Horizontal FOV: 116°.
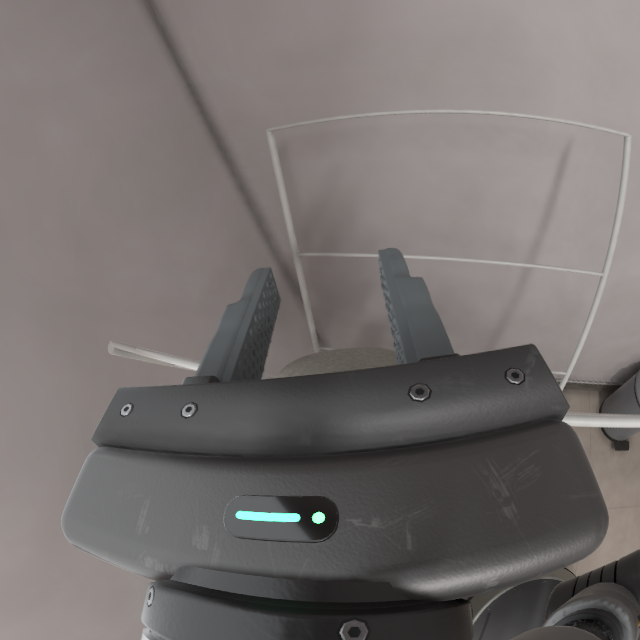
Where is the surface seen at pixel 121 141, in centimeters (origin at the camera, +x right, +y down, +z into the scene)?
(-37.2, -33.4, 44.4)

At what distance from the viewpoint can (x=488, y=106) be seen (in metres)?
0.449

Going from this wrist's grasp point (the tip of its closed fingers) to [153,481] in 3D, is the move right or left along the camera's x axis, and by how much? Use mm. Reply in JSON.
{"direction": "left", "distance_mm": 36}

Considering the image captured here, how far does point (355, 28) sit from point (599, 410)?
1747 millimetres

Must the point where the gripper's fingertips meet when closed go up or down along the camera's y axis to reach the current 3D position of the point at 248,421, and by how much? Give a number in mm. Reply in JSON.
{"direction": "down", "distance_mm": 42}

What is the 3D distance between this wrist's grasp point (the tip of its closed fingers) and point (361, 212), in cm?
69.5

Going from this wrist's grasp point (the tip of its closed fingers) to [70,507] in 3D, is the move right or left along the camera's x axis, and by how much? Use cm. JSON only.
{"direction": "left", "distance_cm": 5.9}

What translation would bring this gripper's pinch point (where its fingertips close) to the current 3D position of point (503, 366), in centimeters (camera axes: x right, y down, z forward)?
(3.5, 3.1, -9.3)

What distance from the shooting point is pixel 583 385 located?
3.692ft

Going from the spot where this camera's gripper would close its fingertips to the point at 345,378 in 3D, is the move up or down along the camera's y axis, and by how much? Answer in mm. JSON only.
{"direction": "down", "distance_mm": 34}

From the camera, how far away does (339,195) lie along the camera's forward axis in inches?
29.93

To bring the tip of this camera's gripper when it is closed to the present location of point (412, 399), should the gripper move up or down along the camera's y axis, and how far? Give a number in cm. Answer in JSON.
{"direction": "down", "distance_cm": 3.7}

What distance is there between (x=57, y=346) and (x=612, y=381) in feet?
6.444

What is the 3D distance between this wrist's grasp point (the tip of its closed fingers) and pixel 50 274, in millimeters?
485

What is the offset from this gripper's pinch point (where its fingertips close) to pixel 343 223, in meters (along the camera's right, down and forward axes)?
(0.061, -0.244, 0.688)

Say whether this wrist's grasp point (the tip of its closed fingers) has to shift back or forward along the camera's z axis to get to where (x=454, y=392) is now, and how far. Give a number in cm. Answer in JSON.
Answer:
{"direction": "back", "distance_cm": 9.5}

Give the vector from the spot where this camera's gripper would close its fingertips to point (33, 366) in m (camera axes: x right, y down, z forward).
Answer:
(-0.452, 0.094, 0.196)

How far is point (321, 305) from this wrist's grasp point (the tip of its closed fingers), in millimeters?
1076

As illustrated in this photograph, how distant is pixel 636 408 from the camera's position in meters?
0.770

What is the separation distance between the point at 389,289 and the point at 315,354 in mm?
92
